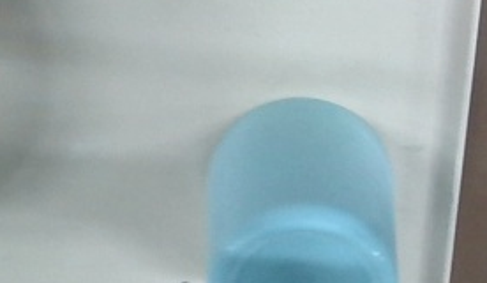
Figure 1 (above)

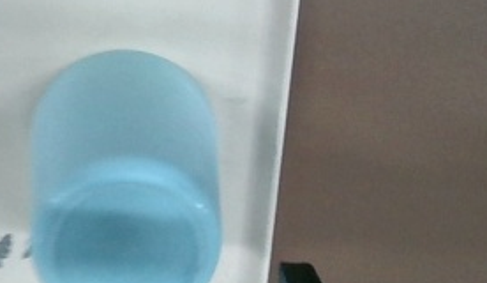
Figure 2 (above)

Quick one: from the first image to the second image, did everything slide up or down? up
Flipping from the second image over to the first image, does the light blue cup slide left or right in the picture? right
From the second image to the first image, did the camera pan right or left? left
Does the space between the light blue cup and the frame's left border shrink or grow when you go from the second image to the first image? grow
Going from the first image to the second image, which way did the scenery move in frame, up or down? up
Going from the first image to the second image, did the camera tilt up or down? down
